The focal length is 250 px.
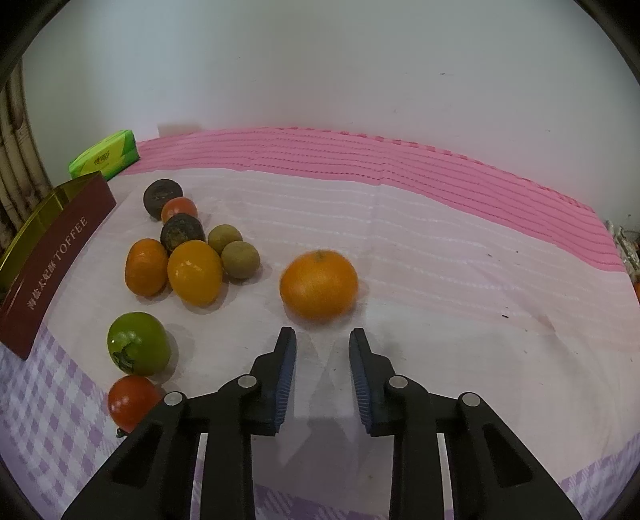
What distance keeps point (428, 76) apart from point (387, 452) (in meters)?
0.394

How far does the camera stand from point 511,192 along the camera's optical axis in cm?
24.7

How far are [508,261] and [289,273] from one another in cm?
18.5

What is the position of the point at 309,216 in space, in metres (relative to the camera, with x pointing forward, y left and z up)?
(0.197, 0.010, 0.044)

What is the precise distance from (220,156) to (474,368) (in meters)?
0.346

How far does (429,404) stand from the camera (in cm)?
6.4

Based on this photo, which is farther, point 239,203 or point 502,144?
point 502,144

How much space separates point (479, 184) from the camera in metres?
0.250

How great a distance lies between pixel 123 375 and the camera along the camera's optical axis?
0.105 m

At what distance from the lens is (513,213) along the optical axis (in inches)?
8.60

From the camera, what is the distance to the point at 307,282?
115 mm

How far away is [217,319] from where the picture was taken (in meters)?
0.137

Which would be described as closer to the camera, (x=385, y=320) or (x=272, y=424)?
(x=272, y=424)

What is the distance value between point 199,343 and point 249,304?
1.55 inches

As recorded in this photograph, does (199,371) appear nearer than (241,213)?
Yes

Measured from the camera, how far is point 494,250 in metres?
0.177

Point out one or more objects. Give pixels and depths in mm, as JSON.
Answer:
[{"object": "cloth", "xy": [420, 248], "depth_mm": 175}, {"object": "orange", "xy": [319, 283], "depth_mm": 114}, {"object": "plain white wall", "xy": [321, 59], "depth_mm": 251}, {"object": "green tomato", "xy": [137, 342], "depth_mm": 91}, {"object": "small red tomato", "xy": [179, 208], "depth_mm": 167}]

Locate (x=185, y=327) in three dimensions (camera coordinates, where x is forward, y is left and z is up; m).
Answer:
(0.132, 0.083, -0.034)
